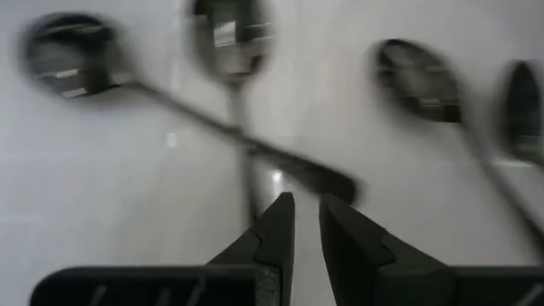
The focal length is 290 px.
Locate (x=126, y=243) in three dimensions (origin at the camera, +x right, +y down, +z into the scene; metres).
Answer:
(-0.062, 0.038, 0.126)

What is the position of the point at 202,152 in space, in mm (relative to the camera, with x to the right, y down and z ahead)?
(-32, 0, 135)

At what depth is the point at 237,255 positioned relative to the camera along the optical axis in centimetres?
6.1

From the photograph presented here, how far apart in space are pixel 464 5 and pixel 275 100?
0.128 m

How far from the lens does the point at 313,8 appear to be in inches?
6.02

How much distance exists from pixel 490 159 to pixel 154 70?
0.179 meters

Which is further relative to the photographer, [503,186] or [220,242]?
[503,186]

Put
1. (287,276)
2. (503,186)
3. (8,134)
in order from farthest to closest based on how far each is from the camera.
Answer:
(503,186) > (8,134) > (287,276)

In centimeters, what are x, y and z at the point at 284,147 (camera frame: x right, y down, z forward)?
(0.6, -0.3, 14.1)

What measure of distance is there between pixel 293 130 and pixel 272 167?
0.068 ft

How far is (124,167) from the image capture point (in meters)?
0.130

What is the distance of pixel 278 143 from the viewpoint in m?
0.140

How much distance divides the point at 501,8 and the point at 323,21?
0.370 ft

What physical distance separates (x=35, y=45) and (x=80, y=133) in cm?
4.4

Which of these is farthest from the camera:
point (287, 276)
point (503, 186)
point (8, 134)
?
point (503, 186)

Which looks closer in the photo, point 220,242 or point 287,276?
point 287,276

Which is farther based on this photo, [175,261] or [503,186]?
[503,186]

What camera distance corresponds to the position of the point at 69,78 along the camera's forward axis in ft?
0.421

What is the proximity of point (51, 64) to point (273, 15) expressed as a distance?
104 mm

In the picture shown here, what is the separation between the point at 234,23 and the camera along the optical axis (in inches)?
5.58

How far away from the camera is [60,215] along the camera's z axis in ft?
0.409

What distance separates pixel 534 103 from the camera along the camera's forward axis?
0.151m

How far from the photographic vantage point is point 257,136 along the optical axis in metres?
0.140
